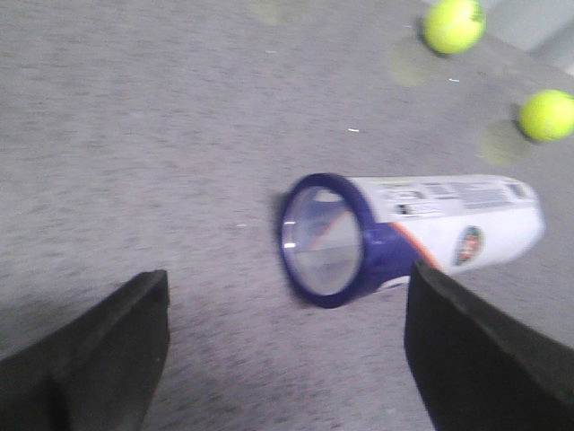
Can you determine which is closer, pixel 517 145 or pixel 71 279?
pixel 71 279

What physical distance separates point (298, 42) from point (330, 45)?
0.140 ft

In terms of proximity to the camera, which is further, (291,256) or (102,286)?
(291,256)

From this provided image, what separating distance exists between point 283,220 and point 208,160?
0.064 meters

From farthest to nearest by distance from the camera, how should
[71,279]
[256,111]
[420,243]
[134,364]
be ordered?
[256,111], [420,243], [71,279], [134,364]

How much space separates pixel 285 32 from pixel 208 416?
1.061ft

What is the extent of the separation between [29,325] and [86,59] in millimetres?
165

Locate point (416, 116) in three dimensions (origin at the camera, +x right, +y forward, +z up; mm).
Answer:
(135, 463, 83)

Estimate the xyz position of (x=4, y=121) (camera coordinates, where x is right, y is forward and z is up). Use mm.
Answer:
(-148, 232, 39)

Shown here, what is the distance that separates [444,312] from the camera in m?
0.091

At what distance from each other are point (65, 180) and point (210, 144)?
0.095 meters

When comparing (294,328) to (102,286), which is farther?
(294,328)

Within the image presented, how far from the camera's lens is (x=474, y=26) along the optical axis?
1.687 feet

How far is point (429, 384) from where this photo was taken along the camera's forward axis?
0.096 metres

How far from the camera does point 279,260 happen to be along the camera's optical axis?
0.923 feet

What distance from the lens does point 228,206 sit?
281mm

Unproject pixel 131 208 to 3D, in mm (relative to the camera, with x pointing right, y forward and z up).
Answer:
(-87, 246, -7)

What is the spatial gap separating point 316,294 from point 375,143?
0.618 feet

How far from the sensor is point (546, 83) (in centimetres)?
73.4

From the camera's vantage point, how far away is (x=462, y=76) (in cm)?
56.8

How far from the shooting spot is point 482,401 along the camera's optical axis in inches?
3.03

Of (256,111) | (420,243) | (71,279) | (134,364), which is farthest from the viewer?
(256,111)

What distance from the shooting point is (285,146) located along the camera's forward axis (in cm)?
33.5
